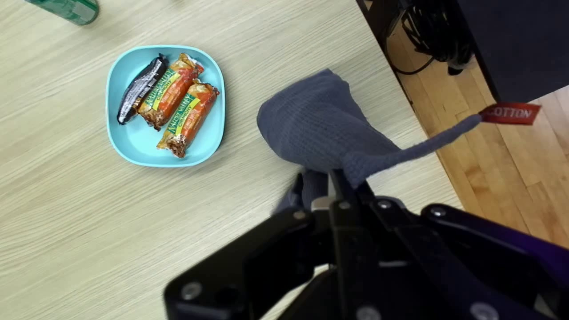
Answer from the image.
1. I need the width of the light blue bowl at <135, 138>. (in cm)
Looks like 18.2 cm.
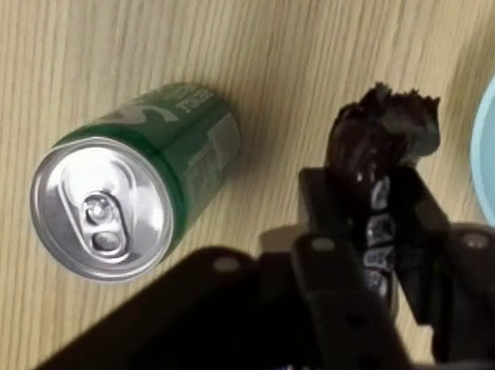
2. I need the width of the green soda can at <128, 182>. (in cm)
Looks like 5.2 cm.
